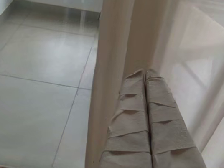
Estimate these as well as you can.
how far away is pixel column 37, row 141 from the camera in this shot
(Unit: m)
1.365
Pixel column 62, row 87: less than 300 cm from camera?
Yes.
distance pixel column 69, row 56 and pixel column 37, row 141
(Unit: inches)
26.3
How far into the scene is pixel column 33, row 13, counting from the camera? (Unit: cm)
214.2
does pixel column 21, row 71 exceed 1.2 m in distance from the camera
Yes.
